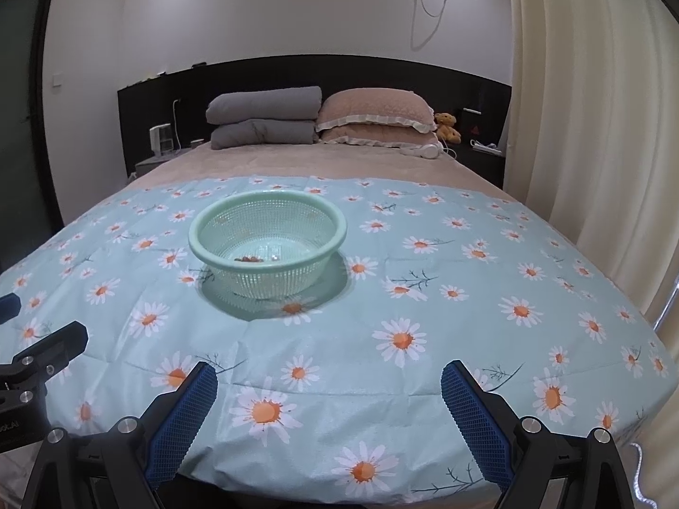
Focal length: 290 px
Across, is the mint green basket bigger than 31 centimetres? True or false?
false

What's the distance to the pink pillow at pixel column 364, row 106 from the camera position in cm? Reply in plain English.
The pink pillow at pixel column 364, row 106 is at a depth of 137.3 centimetres.

